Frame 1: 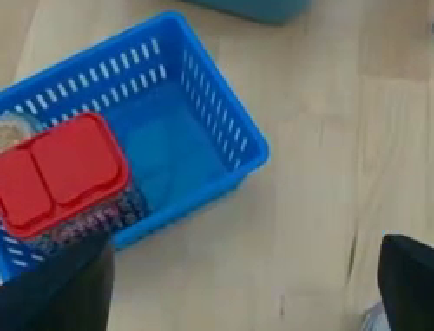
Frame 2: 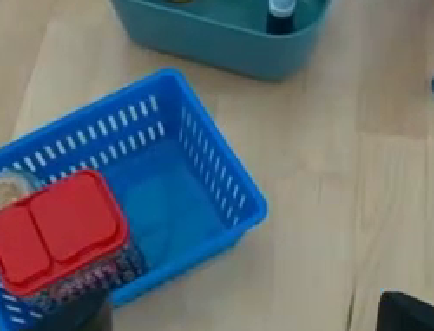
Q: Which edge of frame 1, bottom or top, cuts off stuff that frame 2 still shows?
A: top
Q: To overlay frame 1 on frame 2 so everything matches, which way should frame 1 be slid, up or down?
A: down
